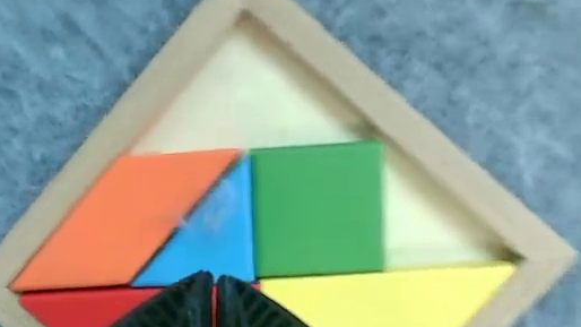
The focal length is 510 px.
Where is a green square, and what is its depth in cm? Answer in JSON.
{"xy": [317, 194], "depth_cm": 13.7}
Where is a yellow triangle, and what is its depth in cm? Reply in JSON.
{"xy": [389, 321], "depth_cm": 13.8}
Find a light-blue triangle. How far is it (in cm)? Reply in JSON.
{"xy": [214, 241], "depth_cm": 13.9}
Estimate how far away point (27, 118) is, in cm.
15.1
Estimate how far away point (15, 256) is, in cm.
14.4
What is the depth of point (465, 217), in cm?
14.0
